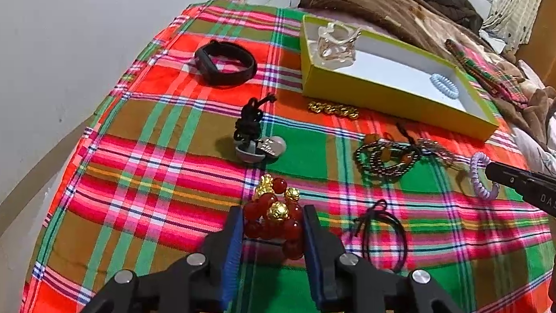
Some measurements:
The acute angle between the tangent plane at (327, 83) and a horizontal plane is 88 deg.
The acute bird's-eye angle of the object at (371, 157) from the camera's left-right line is 9 deg.
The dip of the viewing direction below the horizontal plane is 51 deg.
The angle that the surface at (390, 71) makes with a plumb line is 89 deg.
